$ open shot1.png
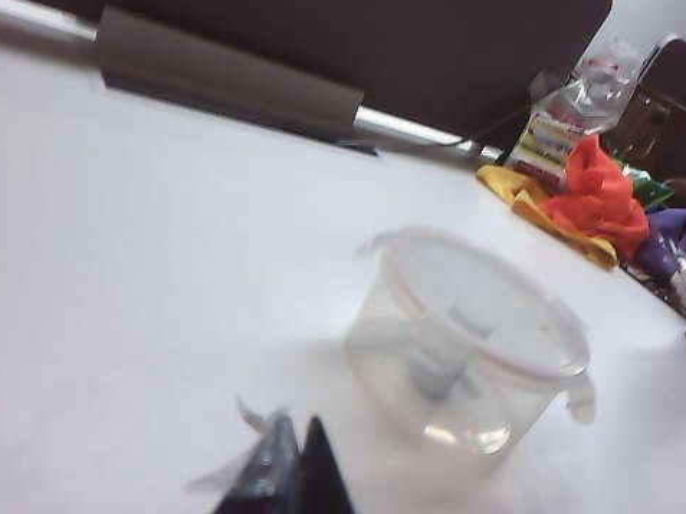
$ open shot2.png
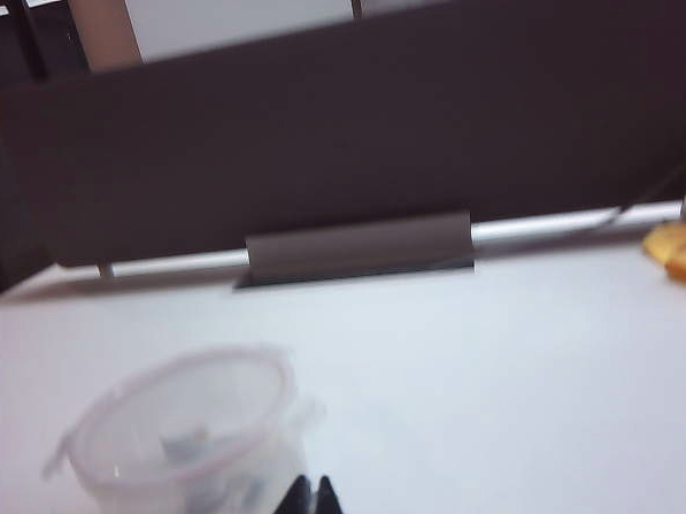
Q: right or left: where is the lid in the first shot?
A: right
